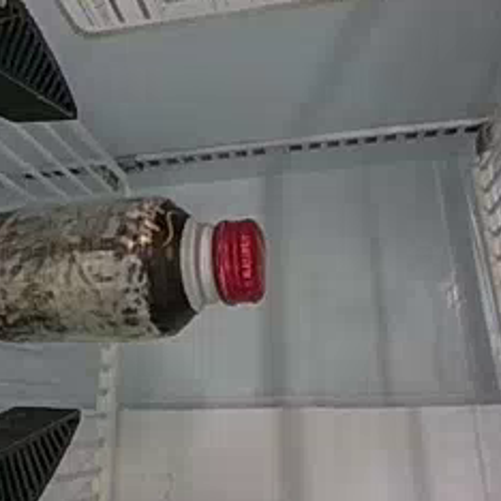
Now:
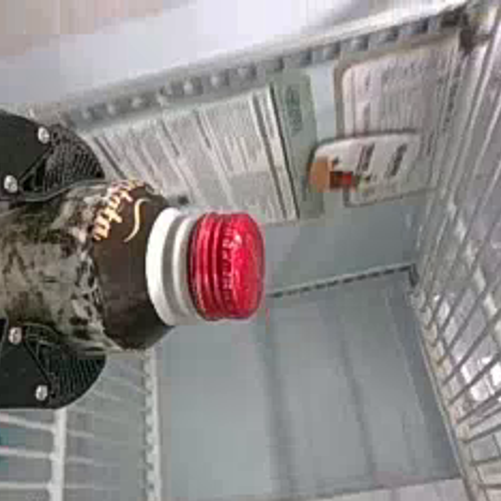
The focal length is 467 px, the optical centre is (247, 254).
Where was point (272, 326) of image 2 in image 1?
[283, 198]
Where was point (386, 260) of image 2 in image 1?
[449, 114]
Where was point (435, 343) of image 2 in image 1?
[498, 232]
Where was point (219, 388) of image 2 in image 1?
hidden
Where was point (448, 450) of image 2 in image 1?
[492, 369]
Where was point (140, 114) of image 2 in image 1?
out of view
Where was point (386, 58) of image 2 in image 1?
out of view
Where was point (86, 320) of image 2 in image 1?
moved
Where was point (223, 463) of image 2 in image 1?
[198, 352]
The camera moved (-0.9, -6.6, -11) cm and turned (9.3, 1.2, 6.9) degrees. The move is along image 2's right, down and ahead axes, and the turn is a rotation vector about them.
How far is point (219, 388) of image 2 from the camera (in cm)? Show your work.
Same point in image 1: hidden, so can't triangulate
Estimated depth: about 47.4 cm
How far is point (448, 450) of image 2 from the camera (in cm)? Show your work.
Same point in image 1: (492, 369)
Lens distortion: small
With the camera's turn undone = (492, 369) rotated by (-9.3, -1.2, -6.9) degrees = (509, 420)
Disparity in x = 509 - 448 = 61 px
Pixels from centre = 509 - 247 = 262 px
Depth = (focal length * move right - pixels from centre * move ahead) / disparity = (467 * (-0.9) - 262 * (-11)) / 61 = (-420.3 - (-2882)) / 61 = 2461.7 / 61 = 40.4 cm
